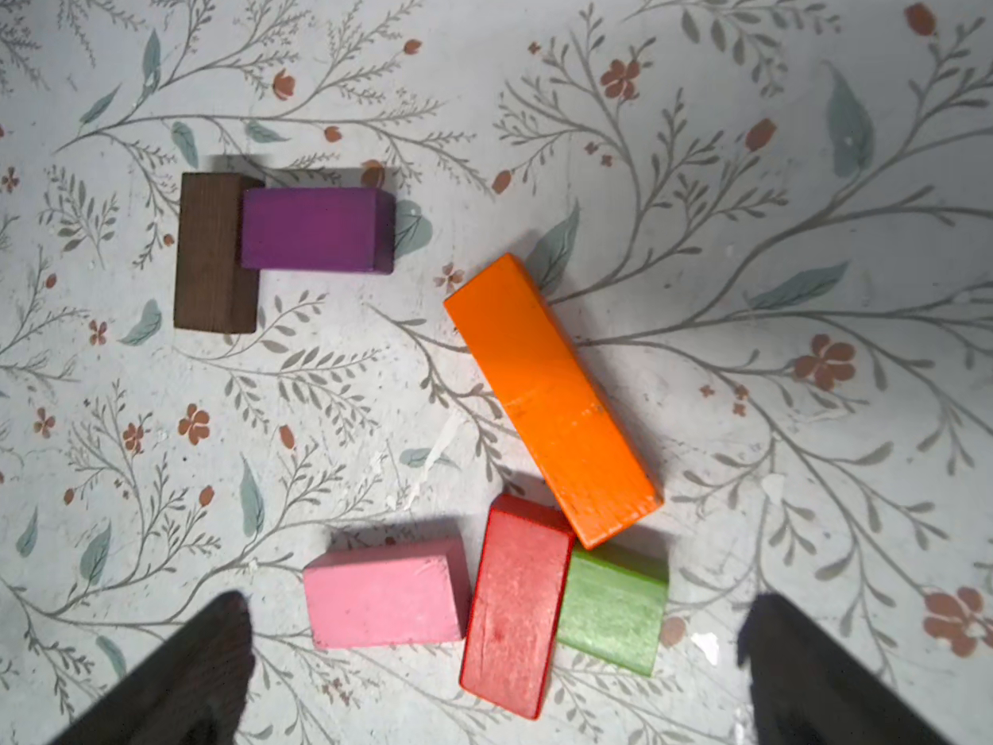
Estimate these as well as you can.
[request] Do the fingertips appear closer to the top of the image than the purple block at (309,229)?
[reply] no
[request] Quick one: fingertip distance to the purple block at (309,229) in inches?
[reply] 6.0 in
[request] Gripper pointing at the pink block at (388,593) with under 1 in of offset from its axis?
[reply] no
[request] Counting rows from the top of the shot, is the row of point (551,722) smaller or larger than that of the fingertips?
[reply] larger
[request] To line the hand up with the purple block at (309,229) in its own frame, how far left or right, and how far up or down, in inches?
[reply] left: 3.0 in / up: 1.0 in
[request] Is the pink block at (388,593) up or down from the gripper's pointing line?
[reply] down
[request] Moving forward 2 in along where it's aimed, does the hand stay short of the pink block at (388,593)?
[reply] yes
